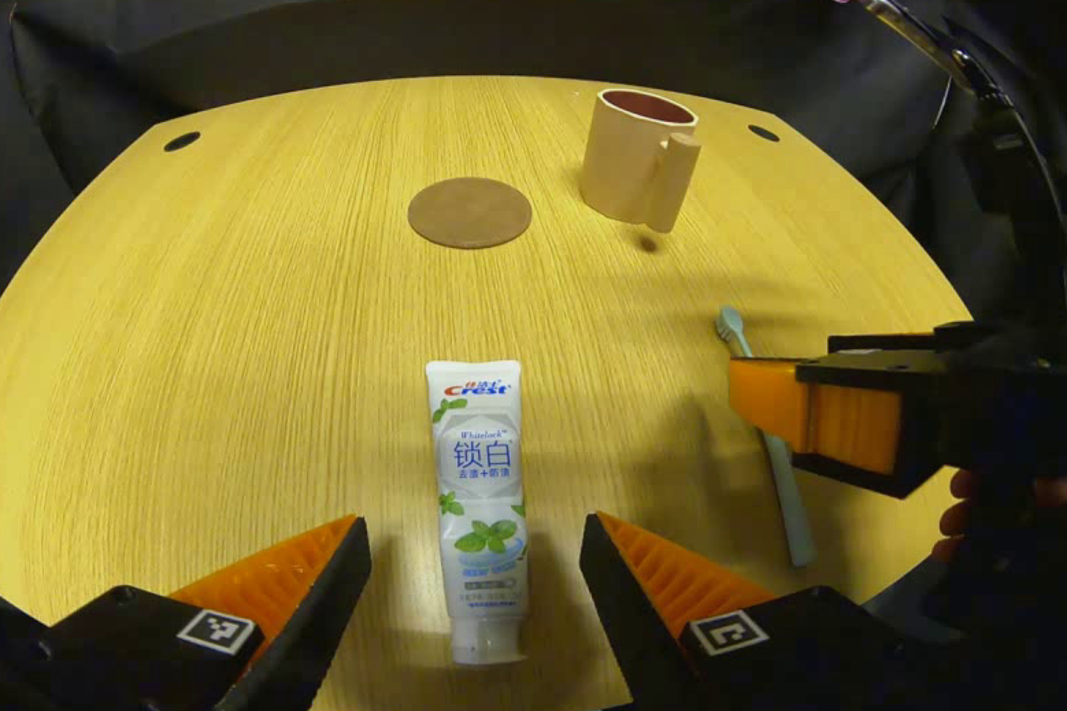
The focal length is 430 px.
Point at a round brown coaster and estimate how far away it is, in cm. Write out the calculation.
Location: (467, 210)
Opposite edges: (408, 213), (532, 213)
Apparent size = 532 − 408 = 124 px
Physical size ≈ 8.7 cm
Distance from the camera = focal length × physical size ÷ apparent size = 430 × 8.7 ÷ 124 = 30.2 cm
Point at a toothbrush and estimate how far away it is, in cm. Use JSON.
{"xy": [729, 326], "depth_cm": 23.3}
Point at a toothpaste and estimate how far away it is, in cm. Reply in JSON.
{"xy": [473, 388], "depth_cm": 17.4}
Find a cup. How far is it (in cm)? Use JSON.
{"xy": [637, 162], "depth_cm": 25.8}
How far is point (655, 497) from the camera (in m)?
0.181
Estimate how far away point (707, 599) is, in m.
0.083
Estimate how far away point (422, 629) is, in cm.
14.2
